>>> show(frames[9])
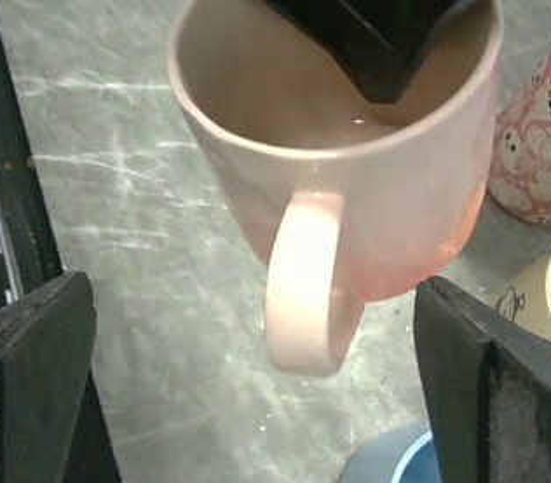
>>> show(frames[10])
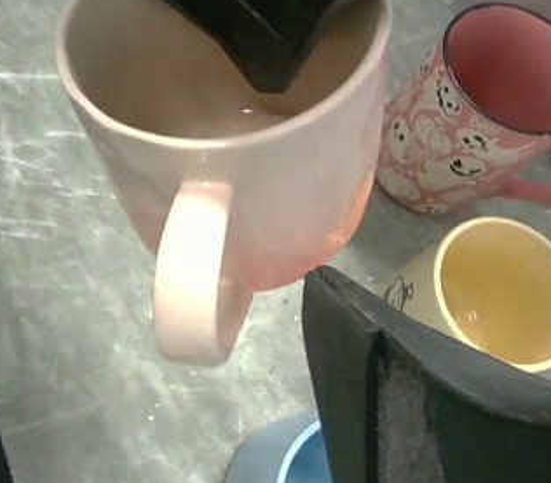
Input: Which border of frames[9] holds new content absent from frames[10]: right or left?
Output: left
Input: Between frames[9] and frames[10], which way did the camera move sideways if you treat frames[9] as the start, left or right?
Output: right
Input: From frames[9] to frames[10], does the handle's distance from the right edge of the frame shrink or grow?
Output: grow
